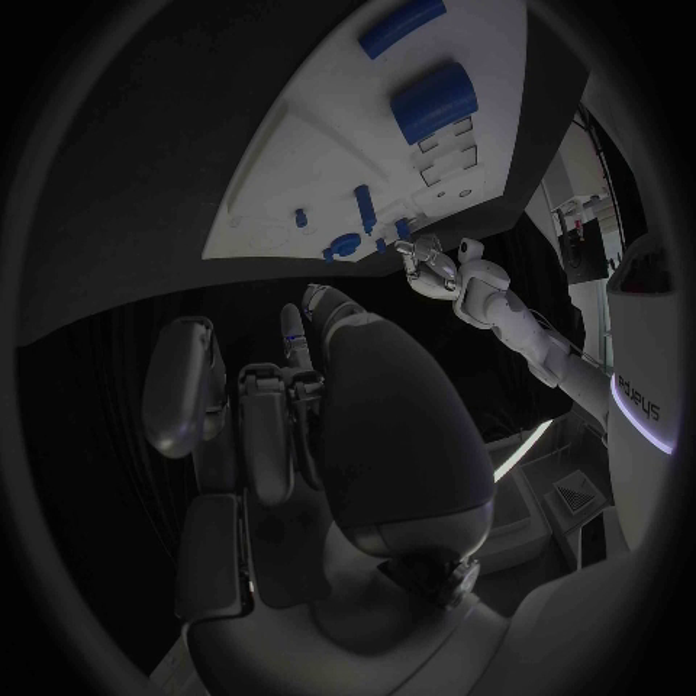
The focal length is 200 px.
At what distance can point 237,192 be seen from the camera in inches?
5.46

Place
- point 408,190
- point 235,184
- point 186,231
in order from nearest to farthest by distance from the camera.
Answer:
point 235,184
point 186,231
point 408,190

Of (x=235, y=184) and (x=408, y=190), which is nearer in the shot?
(x=235, y=184)

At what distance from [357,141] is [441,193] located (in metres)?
0.177

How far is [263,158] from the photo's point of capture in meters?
0.114

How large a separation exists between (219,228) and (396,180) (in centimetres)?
22.3

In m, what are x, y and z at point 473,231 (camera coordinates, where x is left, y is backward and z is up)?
(-0.398, -0.475, 0.284)

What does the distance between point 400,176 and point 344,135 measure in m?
0.105

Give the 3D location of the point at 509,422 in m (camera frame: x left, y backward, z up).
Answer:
(-1.113, -0.981, -0.404)

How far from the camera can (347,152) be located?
137mm

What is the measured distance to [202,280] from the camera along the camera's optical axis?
0.947 feet

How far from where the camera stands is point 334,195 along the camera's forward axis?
191 mm

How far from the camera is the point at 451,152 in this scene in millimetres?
142

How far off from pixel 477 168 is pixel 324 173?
0.691 ft

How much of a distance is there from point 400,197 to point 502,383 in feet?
3.895

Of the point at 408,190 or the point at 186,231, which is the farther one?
the point at 408,190

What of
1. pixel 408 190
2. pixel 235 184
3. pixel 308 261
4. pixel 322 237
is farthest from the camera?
pixel 308 261

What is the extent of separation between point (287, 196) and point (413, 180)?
0.166m

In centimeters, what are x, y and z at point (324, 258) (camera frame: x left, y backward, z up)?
(4.2, -41.3, 15.7)

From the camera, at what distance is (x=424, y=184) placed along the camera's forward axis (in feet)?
0.735

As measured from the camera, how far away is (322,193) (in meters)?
0.182

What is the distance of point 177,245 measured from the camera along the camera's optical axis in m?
0.180

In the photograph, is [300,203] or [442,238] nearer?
[300,203]
